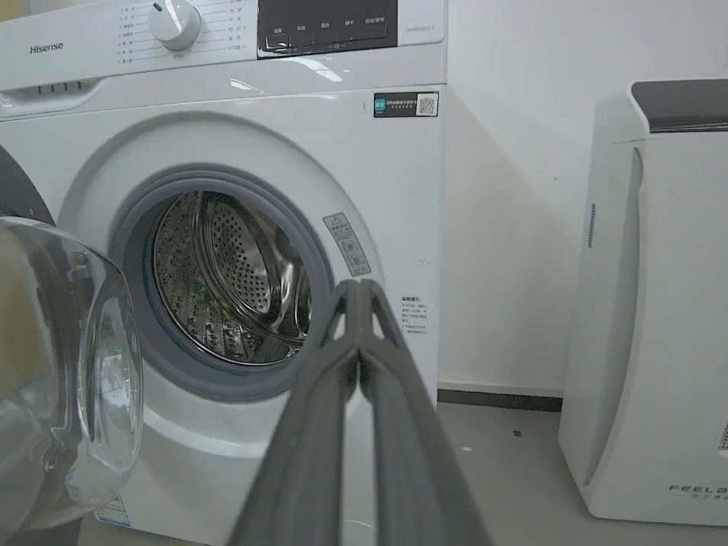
### At which pixel can you see a white appliance, and how far away, in mm? Not visible? Then just say "not visible".
x=687, y=303, 537 millimetres

### Find the depth of the washing machine seen at x=391, y=174. Not visible? Then just say "not visible".
It's roughly 404 millimetres from the lens.

